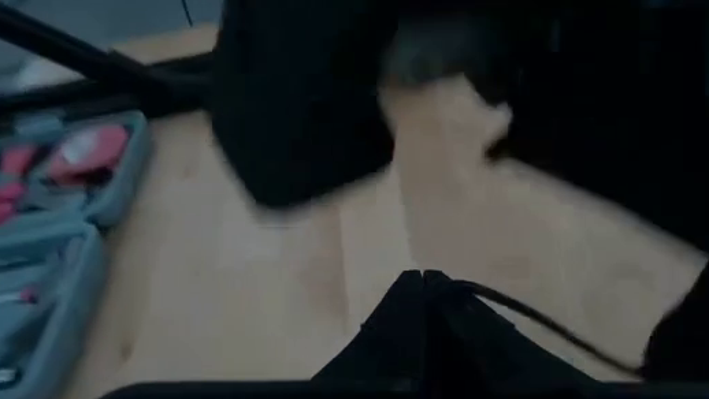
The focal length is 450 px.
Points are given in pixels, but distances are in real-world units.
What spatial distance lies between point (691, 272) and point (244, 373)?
0.26 metres

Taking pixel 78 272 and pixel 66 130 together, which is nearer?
pixel 78 272

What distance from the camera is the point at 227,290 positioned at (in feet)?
0.94

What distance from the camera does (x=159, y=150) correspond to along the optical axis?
0.40m

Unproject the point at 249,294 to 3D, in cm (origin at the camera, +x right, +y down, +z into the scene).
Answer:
(-6.5, 6.0, 28.1)

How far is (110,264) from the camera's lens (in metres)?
0.32

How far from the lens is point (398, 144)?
35.1cm

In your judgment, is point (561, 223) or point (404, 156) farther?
point (404, 156)

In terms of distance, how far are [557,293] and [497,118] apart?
16.1cm

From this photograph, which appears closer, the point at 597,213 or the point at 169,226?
the point at 597,213

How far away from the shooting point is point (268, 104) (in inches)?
2.96

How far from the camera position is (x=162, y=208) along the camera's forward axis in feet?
1.15

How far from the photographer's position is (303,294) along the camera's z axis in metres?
0.27

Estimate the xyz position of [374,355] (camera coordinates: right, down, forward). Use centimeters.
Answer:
(0.3, 2.3, 6.3)

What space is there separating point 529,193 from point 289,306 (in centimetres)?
17.3

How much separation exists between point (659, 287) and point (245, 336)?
0.773 ft

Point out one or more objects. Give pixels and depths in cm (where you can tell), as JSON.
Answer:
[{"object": "thin black cord", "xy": [555, 325]}, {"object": "tool case", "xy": [29, 264], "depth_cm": 30.8}]

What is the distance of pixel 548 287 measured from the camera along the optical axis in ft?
0.81
